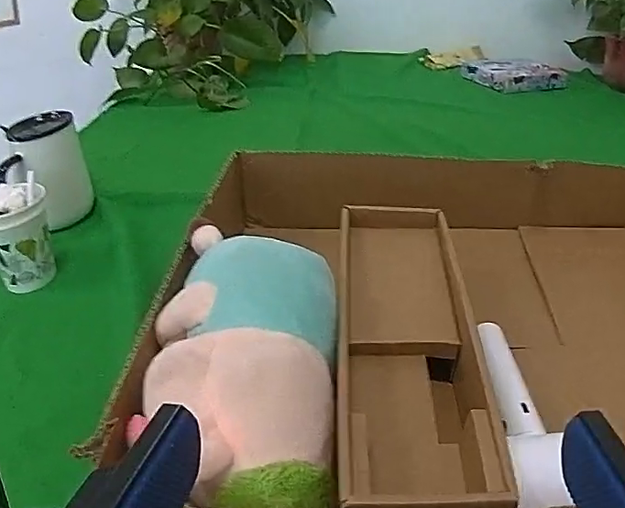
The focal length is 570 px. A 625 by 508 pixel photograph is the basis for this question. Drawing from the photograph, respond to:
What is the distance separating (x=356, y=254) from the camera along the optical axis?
1.391 ft

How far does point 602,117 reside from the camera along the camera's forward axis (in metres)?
0.907

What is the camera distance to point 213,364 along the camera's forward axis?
0.866ft

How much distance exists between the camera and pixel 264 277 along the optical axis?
0.317 metres

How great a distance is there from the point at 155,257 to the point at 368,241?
0.709ft

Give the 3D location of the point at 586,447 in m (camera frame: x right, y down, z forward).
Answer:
(0.051, 0.037, 0.093)

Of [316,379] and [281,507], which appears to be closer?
[281,507]

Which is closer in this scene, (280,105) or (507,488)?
(507,488)

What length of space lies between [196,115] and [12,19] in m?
0.913

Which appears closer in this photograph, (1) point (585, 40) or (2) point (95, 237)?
(2) point (95, 237)

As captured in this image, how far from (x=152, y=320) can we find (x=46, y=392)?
0.463ft

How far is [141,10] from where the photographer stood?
39.55 inches

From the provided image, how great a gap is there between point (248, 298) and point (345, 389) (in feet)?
0.231

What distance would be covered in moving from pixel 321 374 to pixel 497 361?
0.407 feet

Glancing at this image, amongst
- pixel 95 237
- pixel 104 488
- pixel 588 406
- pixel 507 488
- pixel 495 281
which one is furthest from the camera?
pixel 95 237

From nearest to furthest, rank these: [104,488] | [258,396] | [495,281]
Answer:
[104,488]
[258,396]
[495,281]

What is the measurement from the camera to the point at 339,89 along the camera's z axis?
39.78 inches

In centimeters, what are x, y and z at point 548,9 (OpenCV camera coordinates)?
(55.5, -59.6, 118.3)

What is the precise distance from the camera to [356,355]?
34.8 centimetres

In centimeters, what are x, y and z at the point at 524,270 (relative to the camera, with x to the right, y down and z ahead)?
(19.1, 1.5, 48.3)

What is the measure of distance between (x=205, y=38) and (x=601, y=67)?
92.5 cm

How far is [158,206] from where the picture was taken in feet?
2.017

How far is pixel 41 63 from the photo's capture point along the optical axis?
54.71 inches
